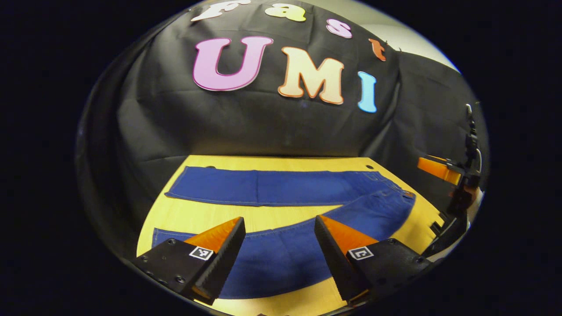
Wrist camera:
Measured from the camera, pixel (256,95) is 0.480 m away.
The camera is separated from pixel (315,172) by 0.556 m.
Pixel (275,98) is at a depth of 0.500 m.
Between pixel (206,138) and pixel (374,202), the object deeper in the scene is pixel (206,138).
The Euclidean distance from pixel (374,202) to pixel (275,98) measures 0.572 m.
In camera coordinates, pixel (295,171) has a depth of 0.547 m.
